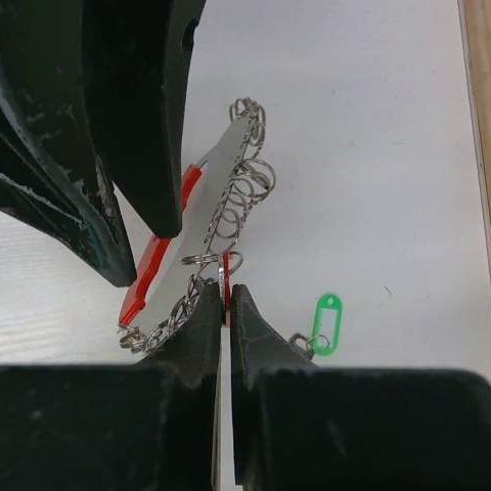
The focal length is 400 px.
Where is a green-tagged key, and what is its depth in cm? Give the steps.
Location: (329, 304)
Edges: (322, 355), (331, 294)
Apparent span = sqrt((331 - 322)**2 + (355 - 294)**2) = 62 px
Physical span ~ 4.9 cm
Distance = focal length * physical span / apparent span = 400 * 4.9 / 62 = 31.6 cm
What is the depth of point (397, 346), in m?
0.334
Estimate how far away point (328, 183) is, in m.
0.312
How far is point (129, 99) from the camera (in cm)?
12.2
